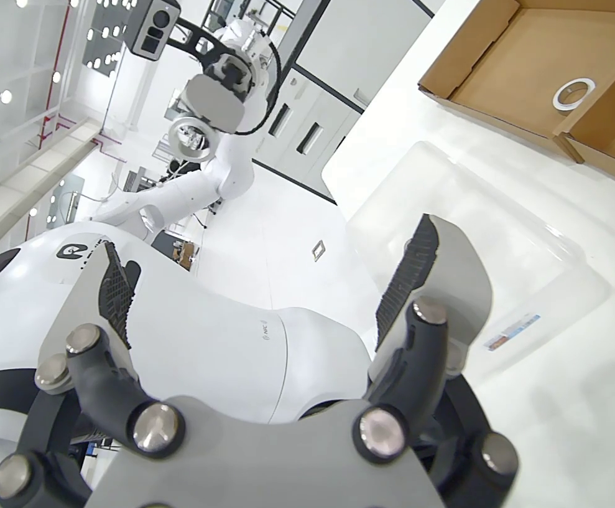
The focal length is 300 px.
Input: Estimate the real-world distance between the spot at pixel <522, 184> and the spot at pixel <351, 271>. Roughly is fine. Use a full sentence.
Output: Taking depth into account, the spot at pixel <522, 184> and the spot at pixel <351, 271> are 4 ft apart.
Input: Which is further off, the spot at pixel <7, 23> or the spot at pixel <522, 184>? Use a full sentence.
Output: Of the spot at pixel <7, 23> and the spot at pixel <522, 184>, the one farther from the camera is the spot at pixel <7, 23>.
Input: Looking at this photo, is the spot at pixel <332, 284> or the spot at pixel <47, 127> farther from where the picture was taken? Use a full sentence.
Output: In this photo, of the spot at pixel <332, 284> and the spot at pixel <47, 127>, the more distant one is the spot at pixel <47, 127>.
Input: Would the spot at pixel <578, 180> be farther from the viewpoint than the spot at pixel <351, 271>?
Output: No
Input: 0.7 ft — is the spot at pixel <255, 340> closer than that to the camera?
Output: No
